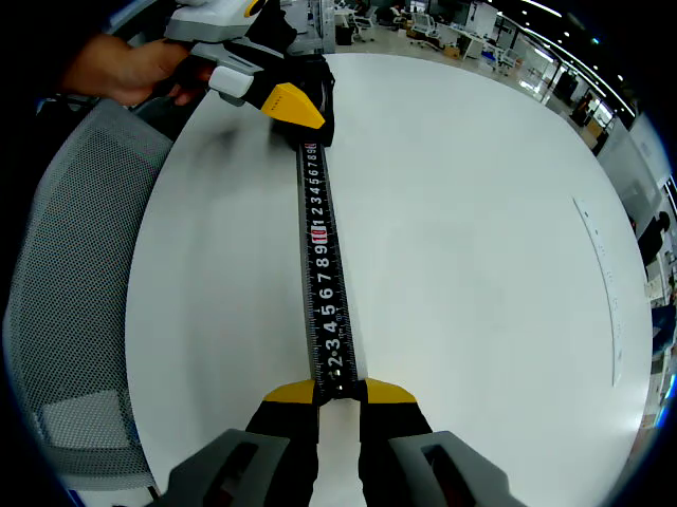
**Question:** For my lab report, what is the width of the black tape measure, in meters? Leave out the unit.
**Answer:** 0.022

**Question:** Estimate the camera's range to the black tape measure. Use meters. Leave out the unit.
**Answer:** 0.117

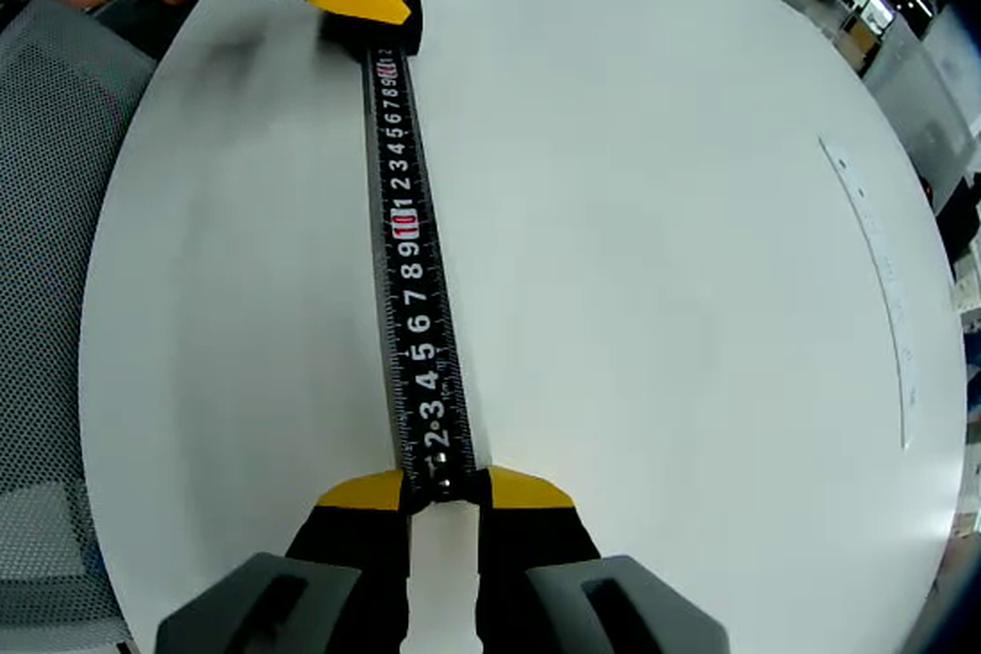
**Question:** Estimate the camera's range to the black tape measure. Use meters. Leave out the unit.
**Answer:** 0.116

